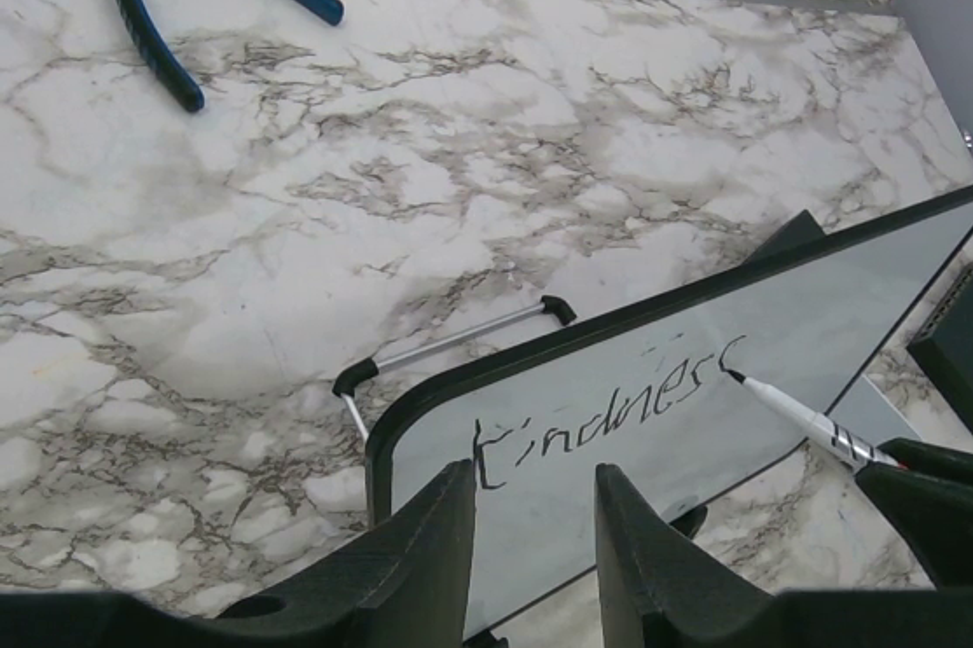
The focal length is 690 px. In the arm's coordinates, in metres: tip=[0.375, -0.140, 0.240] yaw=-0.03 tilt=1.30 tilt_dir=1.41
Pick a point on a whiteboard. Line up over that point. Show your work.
Whiteboard: pixel (626, 388)
Where the gripper would land: (359, 588)
Gap right in the picture ≈ 0.050 m
Gap up in the picture ≈ 0.047 m
Picture right, in the arm's axes = (cos(yaw), sin(yaw)) = (cos(-0.03), sin(-0.03)) = (1.000, -0.030)
Picture up, in the arm's axes = (-sin(yaw), cos(yaw)) = (0.030, 1.000)
Move = gap right × picture right + gap up × picture up = 0.050 × (1.000, -0.030) + 0.047 × (0.030, 1.000) = (0.051, 0.045) m
Target = tip + move = (0.375, -0.140) + (0.051, 0.045) = (0.426, -0.095) m
Distance to move = √(0.051² + 0.045²) = 0.068 m
Lined up to begin with (within 0.02 m)? 0.068 ≥ 0.02, so no
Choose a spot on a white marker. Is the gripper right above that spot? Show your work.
White marker: pixel (851, 449)
Where the gripper would land: (359, 588)
Gap right in the picture ≈ 0.143 m
Gap up in the picture ≈ 0.037 m
Picture right, in the arm's axes = (cos(yaw), sin(yaw)) = (cos(-0.03), sin(-0.03)) = (1.000, -0.030)
Picture up, in the arm's axes = (-sin(yaw), cos(yaw)) = (0.030, 1.000)
Move = gap right × picture right + gap up × picture up = 0.143 × (1.000, -0.030) + 0.037 × (0.030, 1.000) = (0.144, 0.033) m
Target = tip + move = (0.375, -0.140) + (0.144, 0.033) = (0.519, -0.107) m
Distance to move = √(0.144² + 0.033²) = 0.148 m
Lined up (within 0.02 m)? 0.148 ≥ 0.02, so no
